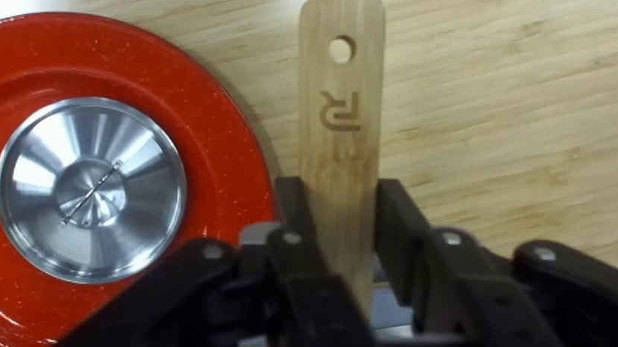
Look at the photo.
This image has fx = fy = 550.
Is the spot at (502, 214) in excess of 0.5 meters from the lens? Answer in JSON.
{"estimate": false}

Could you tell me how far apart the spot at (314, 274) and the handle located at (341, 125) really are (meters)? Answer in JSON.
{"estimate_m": 0.061}

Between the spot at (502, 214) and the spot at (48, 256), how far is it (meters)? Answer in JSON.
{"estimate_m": 0.301}

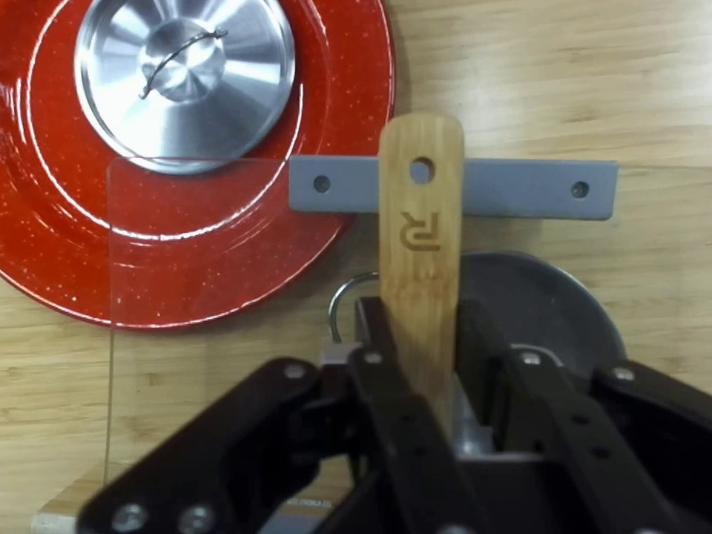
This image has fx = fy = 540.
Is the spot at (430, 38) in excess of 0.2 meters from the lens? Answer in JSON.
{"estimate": true}

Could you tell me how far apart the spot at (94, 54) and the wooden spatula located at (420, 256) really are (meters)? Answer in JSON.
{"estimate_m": 0.237}

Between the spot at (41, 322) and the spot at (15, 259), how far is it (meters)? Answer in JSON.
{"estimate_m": 0.041}

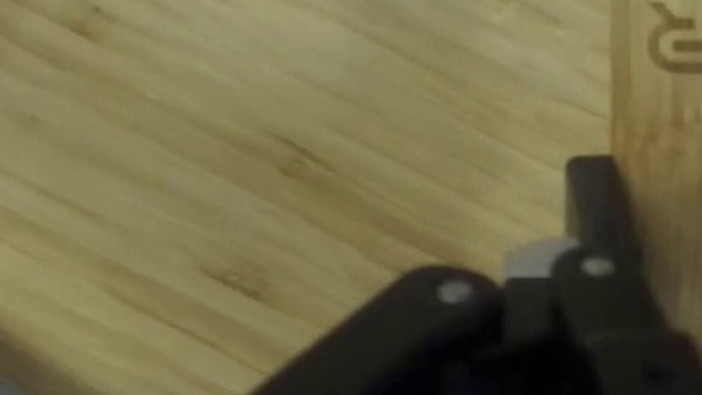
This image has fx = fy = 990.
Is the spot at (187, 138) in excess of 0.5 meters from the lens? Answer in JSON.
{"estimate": false}

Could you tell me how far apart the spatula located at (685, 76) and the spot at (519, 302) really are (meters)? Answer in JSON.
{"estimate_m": 0.051}

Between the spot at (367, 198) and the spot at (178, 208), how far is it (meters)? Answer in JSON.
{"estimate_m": 0.046}

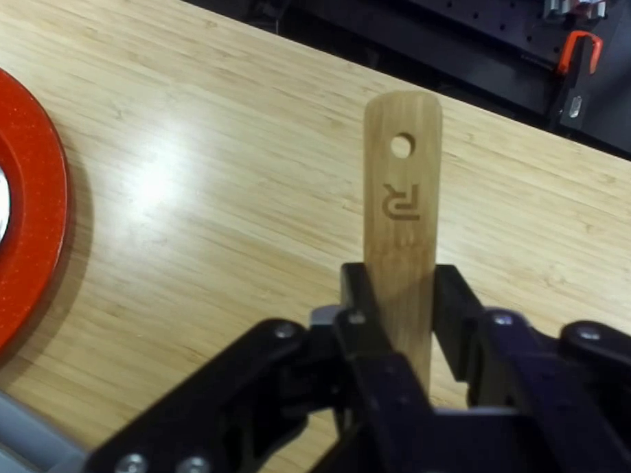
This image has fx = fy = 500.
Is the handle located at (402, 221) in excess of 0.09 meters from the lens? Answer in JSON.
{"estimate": true}

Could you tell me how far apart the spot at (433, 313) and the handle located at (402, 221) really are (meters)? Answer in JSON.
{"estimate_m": 0.033}

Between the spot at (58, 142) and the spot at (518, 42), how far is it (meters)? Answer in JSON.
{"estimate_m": 0.385}

